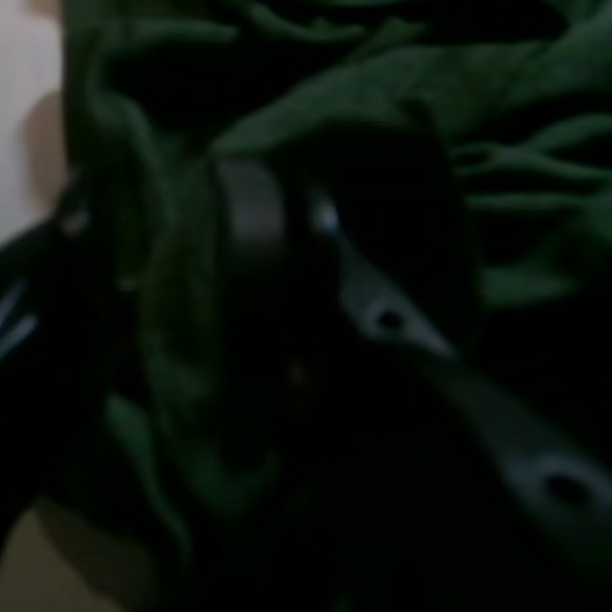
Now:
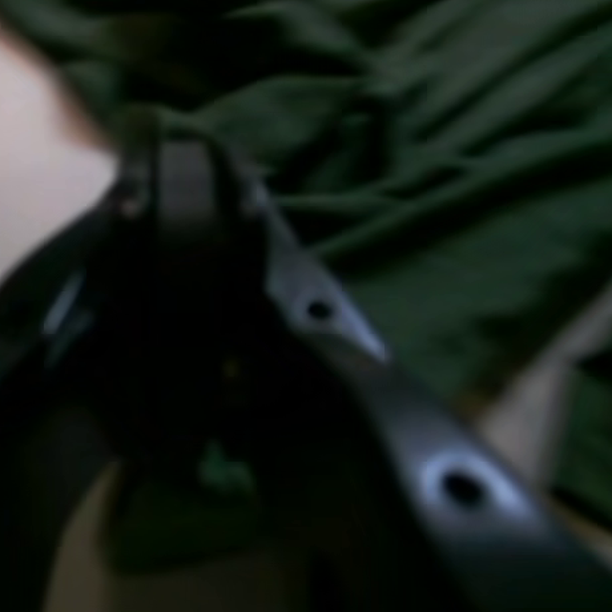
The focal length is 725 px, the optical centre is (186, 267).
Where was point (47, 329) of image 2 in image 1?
on the gripper
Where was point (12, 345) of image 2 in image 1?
on the gripper
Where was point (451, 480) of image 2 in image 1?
on the gripper
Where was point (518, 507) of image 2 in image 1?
on the gripper
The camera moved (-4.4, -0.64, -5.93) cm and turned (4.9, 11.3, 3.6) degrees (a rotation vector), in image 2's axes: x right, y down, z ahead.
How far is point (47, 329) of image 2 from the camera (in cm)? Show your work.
In image 1: it moves with the camera, so can't triangulate
Depth ~ 8.2 cm
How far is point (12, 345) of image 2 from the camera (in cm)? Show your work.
In image 1: it moves with the camera, so can't triangulate
Depth ~ 7.9 cm
